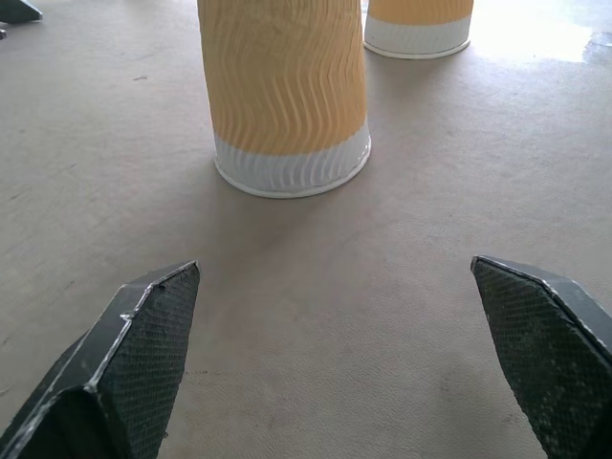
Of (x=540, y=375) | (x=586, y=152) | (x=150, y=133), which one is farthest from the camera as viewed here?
(x=150, y=133)

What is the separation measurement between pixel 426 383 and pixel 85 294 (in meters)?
0.114

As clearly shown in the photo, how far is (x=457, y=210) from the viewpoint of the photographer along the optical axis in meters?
0.146

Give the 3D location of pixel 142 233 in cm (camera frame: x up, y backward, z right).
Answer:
(-0.1, -14.9, -6.3)

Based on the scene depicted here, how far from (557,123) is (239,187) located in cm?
15.6

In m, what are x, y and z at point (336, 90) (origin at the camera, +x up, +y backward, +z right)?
(0.052, -0.138, 0.013)

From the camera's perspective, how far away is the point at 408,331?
0.374ft

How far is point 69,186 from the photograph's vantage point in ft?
0.564

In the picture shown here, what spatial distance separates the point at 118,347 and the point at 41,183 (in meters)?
0.152

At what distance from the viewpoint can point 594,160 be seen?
0.162m

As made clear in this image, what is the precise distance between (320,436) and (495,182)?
0.398 feet

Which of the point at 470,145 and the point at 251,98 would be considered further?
the point at 470,145

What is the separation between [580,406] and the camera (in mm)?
62

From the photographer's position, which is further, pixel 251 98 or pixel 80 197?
pixel 80 197

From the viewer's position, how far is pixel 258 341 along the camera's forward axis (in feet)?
0.375

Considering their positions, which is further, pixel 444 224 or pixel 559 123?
pixel 559 123

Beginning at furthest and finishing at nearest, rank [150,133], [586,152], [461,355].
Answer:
[150,133]
[586,152]
[461,355]

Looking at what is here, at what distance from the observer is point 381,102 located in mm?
206

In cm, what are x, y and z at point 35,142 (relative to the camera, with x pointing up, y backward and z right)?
(4.8, -19.9, -14.1)

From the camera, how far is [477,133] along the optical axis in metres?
0.180

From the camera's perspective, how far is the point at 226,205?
15.8 centimetres

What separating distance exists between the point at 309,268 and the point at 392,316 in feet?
0.107

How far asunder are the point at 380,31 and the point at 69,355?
0.241m
